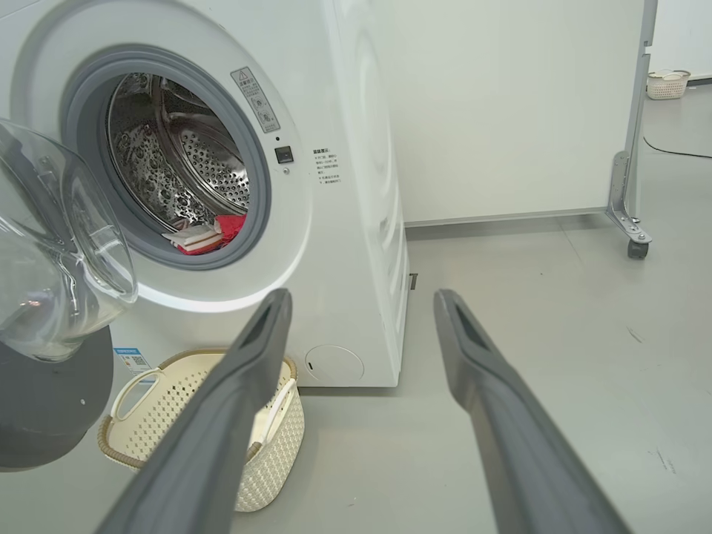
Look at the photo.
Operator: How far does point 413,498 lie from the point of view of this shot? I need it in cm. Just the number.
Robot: 52.0
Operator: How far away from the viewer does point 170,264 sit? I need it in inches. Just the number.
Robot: 23.5
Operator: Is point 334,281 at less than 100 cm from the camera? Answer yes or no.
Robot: yes
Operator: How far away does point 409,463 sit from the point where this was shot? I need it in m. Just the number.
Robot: 0.565
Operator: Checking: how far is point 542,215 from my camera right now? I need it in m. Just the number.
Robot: 1.063
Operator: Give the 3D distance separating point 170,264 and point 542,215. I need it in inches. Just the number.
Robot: 38.1
